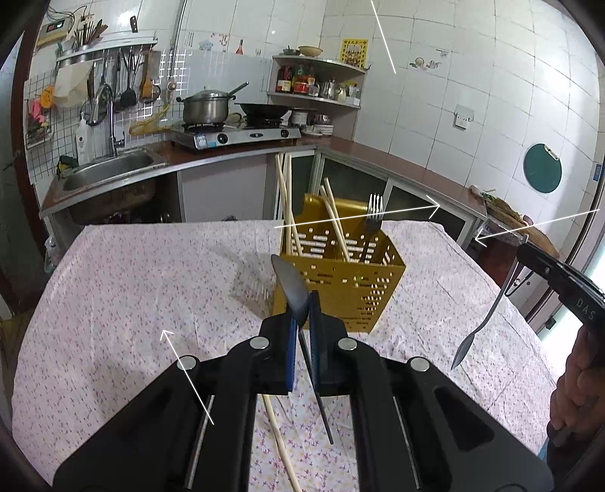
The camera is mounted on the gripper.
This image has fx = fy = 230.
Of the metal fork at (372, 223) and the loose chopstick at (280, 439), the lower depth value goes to the loose chopstick.
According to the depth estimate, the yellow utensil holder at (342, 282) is 27.0cm from the camera.
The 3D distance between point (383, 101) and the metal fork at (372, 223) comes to 170.7cm.
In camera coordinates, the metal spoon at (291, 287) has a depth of 11.3cm.
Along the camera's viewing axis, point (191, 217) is 101.3cm out.
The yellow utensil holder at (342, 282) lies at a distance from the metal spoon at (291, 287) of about 16.7cm.
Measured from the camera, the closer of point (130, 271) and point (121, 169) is point (130, 271).
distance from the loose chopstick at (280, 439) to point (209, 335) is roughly 16.4cm
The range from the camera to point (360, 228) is 31.8cm.
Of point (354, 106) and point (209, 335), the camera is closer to point (209, 335).
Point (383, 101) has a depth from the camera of 151.4cm.
